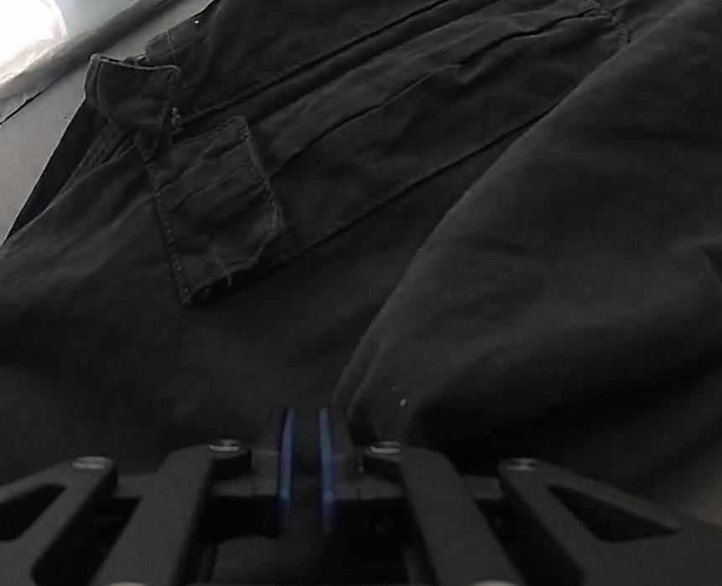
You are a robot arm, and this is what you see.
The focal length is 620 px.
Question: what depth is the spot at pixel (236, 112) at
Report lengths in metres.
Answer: The z-distance from the camera to the spot at pixel (236, 112) is 0.258 metres.

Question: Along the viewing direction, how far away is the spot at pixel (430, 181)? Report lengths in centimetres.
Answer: Looking through the camera, the spot at pixel (430, 181) is about 21.9 centimetres away.

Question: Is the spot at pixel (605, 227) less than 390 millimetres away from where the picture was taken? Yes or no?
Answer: Yes.

